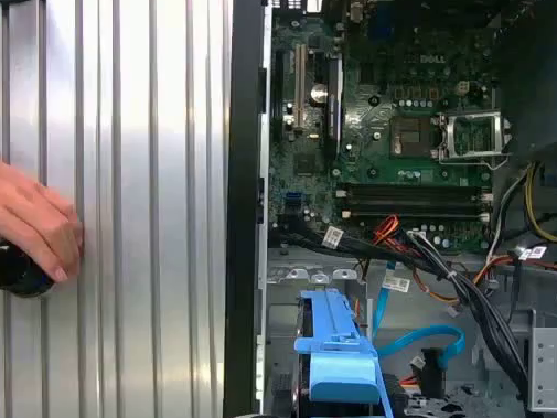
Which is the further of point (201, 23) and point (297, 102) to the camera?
point (201, 23)

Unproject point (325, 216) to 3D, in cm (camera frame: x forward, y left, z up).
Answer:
(45.3, -4.9, -0.8)

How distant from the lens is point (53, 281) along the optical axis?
45.0 centimetres

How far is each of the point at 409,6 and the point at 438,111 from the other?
0.353 ft

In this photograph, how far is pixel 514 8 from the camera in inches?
15.88

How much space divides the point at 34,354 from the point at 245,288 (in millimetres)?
321

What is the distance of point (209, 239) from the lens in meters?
0.479

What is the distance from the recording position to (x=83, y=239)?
483 millimetres

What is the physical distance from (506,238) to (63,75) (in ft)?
1.669

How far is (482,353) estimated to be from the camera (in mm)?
394

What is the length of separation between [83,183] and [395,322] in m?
0.369

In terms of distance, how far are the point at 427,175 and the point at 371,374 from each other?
37.2cm

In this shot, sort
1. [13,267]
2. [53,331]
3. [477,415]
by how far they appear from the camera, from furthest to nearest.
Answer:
[53,331] → [13,267] → [477,415]

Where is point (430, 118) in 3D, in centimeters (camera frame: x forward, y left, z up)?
(45.3, -15.9, 9.5)

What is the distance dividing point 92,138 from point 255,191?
27.3 cm

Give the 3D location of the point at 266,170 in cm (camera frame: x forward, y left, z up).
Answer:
(30.5, 0.8, 2.6)

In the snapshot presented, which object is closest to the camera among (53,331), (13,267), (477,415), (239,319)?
(239,319)

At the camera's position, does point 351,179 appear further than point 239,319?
Yes

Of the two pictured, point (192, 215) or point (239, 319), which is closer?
point (239, 319)

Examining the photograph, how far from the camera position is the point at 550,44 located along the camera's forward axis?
35.9 cm

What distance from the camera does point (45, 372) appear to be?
0.481 meters

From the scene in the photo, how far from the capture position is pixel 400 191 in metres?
0.444

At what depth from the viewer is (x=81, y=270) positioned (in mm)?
482
